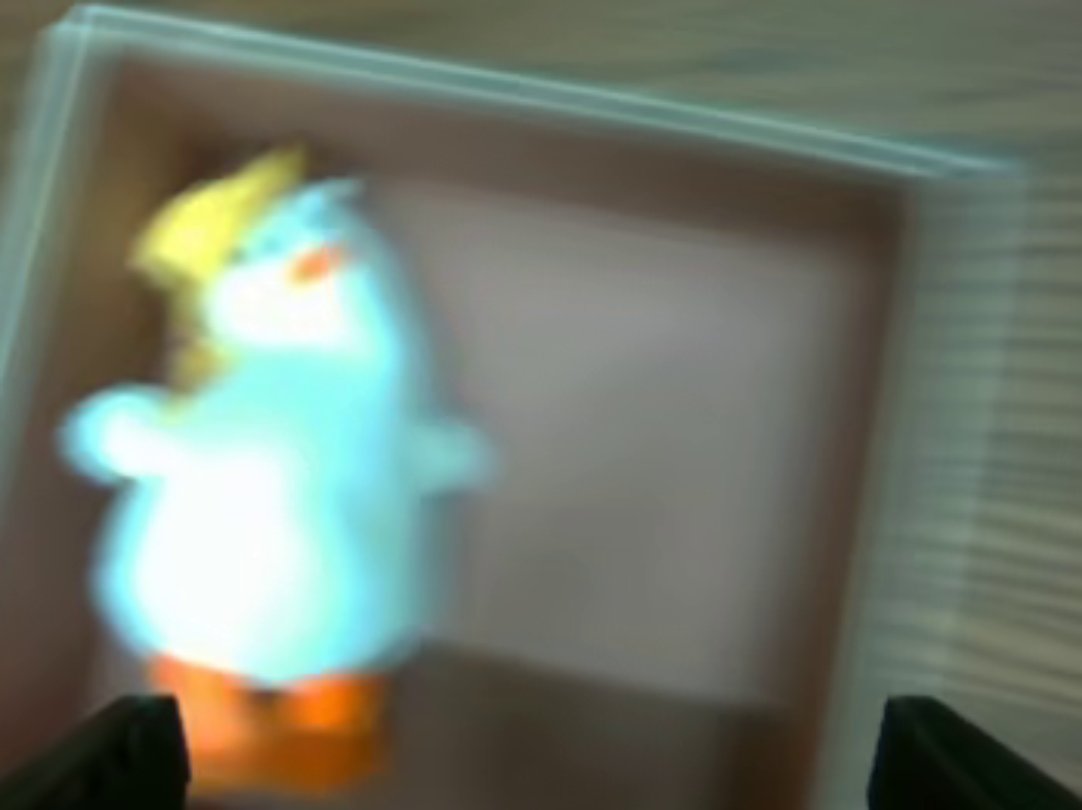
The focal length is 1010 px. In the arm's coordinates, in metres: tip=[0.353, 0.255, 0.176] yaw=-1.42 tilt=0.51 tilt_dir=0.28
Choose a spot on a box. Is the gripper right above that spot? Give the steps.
Box: at (715, 279)
Spot straight below the gripper: (559, 564)
Error right in the image: about 0.044 m
Error up in the image: about 0.080 m
Image right, in the arm's axes = (cos(yaw), sin(yaw)) = (cos(-1.42), sin(-1.42)) = (0.150, -0.989)
Image up, in the arm's axes = (-sin(yaw), cos(yaw)) = (0.989, 0.150)
Move = error right * image right + error up * image up = 0.044 * (0.150, -0.989) + 0.080 * (0.989, 0.150) = (0.086, -0.032) m
New position = tip + move = (0.353, 0.255) + (0.086, -0.032) = (0.439, 0.223) m
Length of the move = sqrt(0.086^2 + (-0.032)^2) = 0.092 m
Lined up (within 0.02 m)? 0.092 >= 0.02, so no
